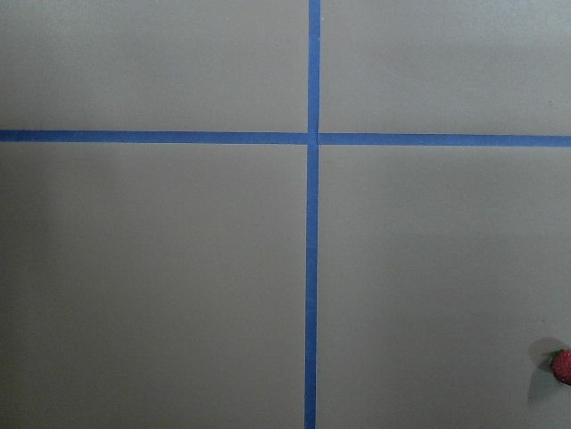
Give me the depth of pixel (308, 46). ~35.1 cm.
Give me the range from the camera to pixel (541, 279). ~36.2 cm.
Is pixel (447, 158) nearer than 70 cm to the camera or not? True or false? True.
